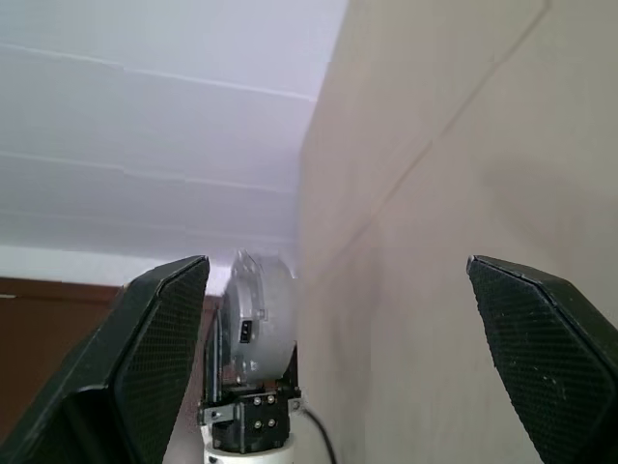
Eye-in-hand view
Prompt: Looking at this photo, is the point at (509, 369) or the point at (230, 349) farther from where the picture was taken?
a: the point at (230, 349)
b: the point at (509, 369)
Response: a

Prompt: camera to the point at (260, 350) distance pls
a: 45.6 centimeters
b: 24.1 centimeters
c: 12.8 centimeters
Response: b

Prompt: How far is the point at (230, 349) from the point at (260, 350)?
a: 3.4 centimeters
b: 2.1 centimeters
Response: b

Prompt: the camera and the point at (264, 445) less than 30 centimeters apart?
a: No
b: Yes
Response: b

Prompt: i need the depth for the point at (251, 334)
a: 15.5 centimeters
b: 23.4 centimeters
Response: b

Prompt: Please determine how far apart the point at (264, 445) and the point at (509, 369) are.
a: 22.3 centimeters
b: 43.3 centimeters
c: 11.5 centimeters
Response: a

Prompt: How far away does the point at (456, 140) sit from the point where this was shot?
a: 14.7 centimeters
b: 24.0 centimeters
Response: b

